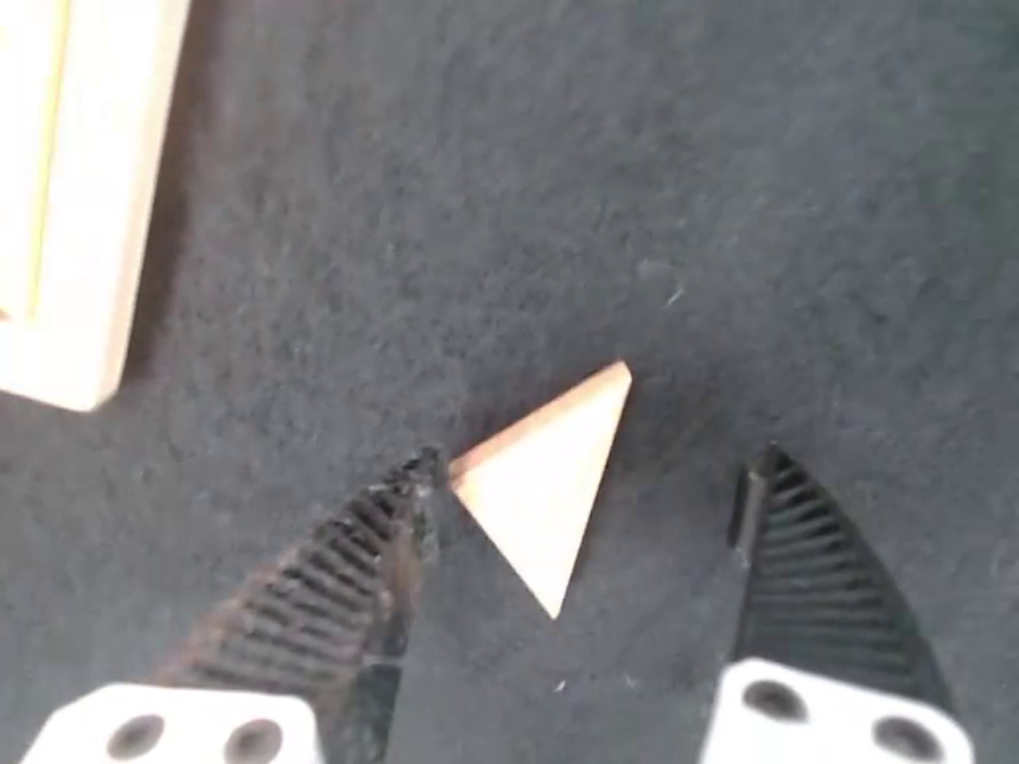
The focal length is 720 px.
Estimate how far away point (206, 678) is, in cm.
7.9
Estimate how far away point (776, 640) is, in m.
0.08
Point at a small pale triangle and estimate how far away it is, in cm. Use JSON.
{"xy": [542, 487], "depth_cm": 12.3}
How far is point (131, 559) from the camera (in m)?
0.13
